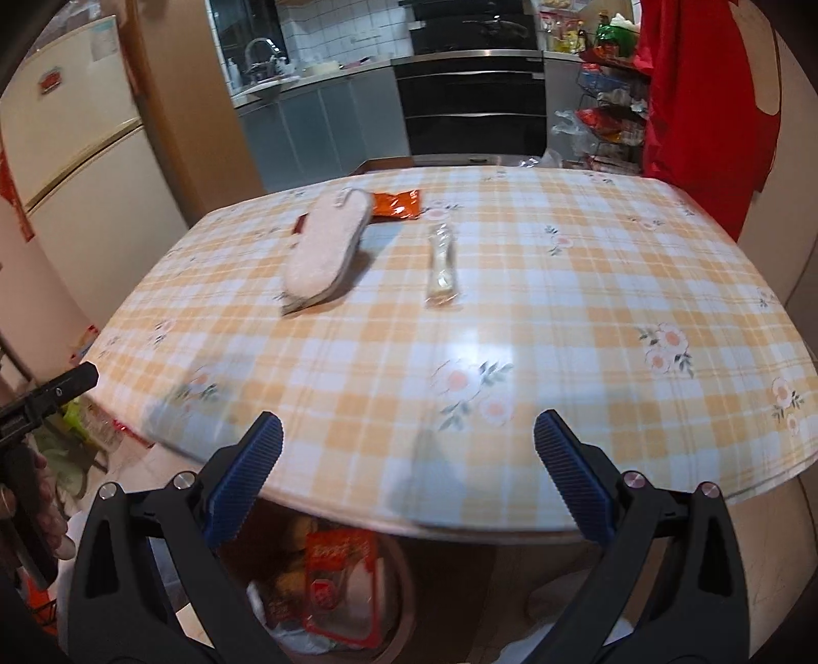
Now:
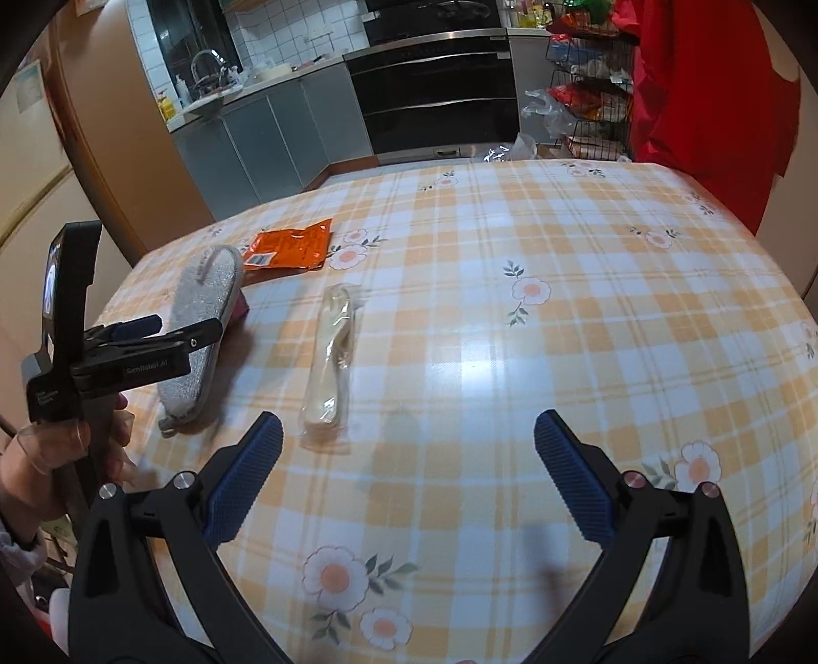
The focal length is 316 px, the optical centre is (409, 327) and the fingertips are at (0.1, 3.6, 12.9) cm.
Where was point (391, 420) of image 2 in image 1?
[486, 294]
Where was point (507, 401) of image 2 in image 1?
[553, 289]
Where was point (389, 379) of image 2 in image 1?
[481, 275]
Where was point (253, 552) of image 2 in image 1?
[388, 375]
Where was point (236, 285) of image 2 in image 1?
[368, 213]
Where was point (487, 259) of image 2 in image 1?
[534, 223]
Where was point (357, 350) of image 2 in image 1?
[457, 261]
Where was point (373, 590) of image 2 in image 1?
[486, 384]
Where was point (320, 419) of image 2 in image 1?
[443, 287]
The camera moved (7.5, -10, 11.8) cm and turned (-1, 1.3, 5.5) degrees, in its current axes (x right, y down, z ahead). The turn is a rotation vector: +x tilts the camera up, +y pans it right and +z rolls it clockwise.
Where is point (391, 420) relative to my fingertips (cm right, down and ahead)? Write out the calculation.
Same point in image 1: (486, 294)
Lens distortion: small
With the camera's turn undone = (486, 294) rotated by (1, -1.3, -5.5) degrees = (475, 282)
Shift in y = 282 - 420 = -138 px
Pixels from centre = 282 - 327 = -45 px
Depth = (focal length * move down - pixels from centre * move ahead) / shift = (316 * (-10) - (-45) * 11.8) / (-138) = (-3160 - (-531)) / (-138) = -2629 / (-138) = 19.1 cm
Right of the camera ≈ -1.2 cm
Down from the camera ≈ 5.8 cm
From the fingertips = (right, down, depth) - fingertips = (-1.2, 5.8, 19.1) - (0.1, 3.6, 12.9) = (-1.3, 2.2, 6.2) cm
Would the fingertips close on that exact spot? no
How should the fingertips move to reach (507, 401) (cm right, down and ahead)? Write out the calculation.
Same point in image 1: (553, 289)
Lens distortion: too large to triangulate
Depth ≈ 17.3 cm
Right of the camera ≈ 5.7 cm
Down from the camera ≈ 4.3 cm
From the fingertips = (right, down, depth) - fingertips = (5.7, 4.3, 17.3) - (0.1, 3.6, 12.9) = (5.6, 0.7, 4.4) cm
Would the fingertips close on that exact spot? no
